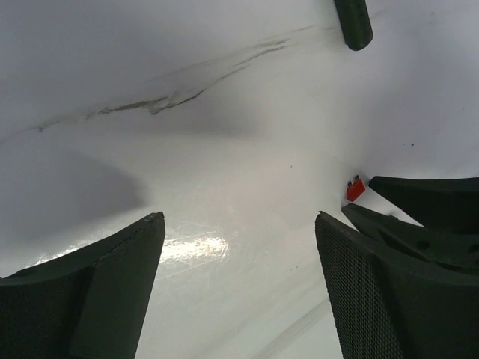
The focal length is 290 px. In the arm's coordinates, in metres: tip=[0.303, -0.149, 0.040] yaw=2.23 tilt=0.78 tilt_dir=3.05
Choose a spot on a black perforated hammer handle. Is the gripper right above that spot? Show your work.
Black perforated hammer handle: at (353, 14)
Where the gripper would land: (197, 195)
Gap right in the picture: about 0.108 m
Gap up in the picture: about 0.106 m
Picture right, in the arm's axes = (cos(yaw), sin(yaw)) = (cos(2.23), sin(2.23)) = (-0.612, 0.790)
Picture up, in the arm's axes = (-sin(yaw), cos(yaw)) = (-0.790, -0.612)
Move = gap right * picture right + gap up * picture up = 0.108 * (-0.612, 0.790) + 0.106 * (-0.790, -0.612) = (-0.150, 0.020) m
Target = tip + move = (0.303, -0.149) + (-0.150, 0.020) = (0.153, -0.129) m
Length of the move = sqrt((-0.150)^2 + 0.020^2) = 0.151 m
Lined up (within 0.02 m)? 0.151 >= 0.02, so no
